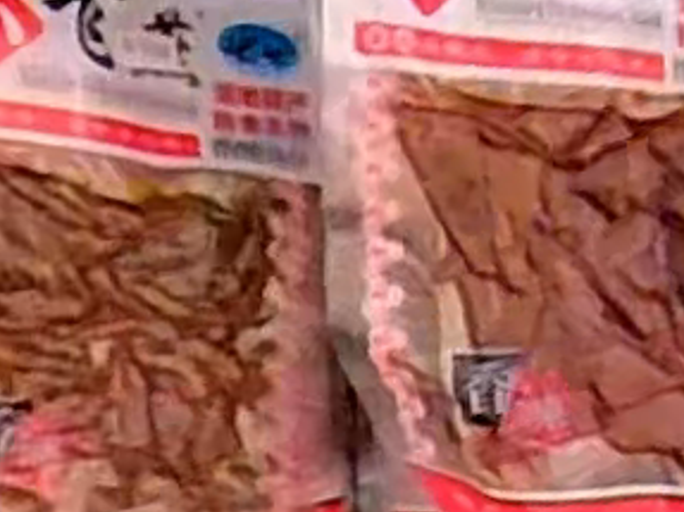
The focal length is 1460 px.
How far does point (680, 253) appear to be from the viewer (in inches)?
16.62

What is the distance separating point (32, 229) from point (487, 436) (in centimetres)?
16.0

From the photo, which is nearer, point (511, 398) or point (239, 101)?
point (511, 398)

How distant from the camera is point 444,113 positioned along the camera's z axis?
41.5cm

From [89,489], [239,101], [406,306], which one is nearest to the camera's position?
[406,306]

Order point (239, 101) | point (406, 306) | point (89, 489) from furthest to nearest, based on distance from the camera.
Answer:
1. point (239, 101)
2. point (89, 489)
3. point (406, 306)

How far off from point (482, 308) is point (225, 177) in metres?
0.119

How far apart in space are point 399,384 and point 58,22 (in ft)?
0.579

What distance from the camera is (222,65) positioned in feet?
1.640

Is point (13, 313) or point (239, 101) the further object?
point (239, 101)

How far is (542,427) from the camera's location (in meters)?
0.402

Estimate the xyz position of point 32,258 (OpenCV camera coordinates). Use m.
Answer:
(-0.095, 0.001, 0.457)

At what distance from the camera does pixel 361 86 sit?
0.408 meters

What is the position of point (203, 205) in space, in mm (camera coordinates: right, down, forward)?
(-45, -16, 481)

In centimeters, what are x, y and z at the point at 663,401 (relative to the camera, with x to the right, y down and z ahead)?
(9.2, 4.1, 41.2)

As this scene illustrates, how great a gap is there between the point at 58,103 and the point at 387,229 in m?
0.128

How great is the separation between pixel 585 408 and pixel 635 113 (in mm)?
88

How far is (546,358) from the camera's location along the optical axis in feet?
1.338

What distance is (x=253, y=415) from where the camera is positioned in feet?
1.533

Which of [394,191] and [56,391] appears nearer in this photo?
[394,191]

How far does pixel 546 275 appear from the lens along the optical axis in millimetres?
413

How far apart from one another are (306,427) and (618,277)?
0.386 ft

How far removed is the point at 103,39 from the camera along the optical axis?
1.589ft
